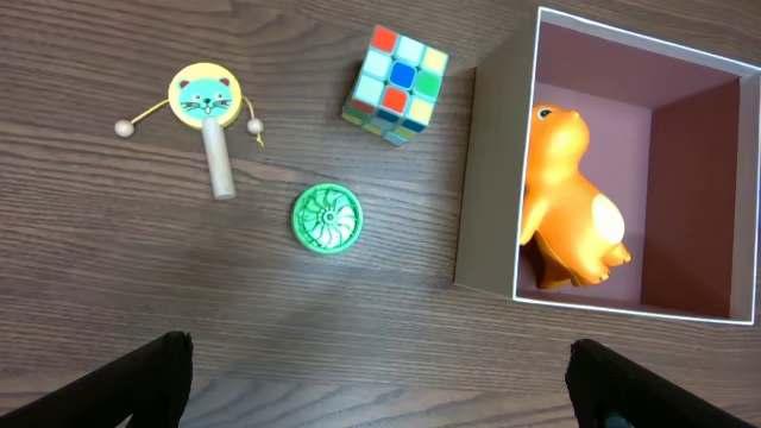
To line the gripper up with the cube at [389, 105], it should move 0.2 in to the right and 0.9 in up.
Along where the gripper points, the separation between its tips and the cube at [389, 105] is 7.8 in.
The distance separating the orange toy from the fingertips is 9.2 in.
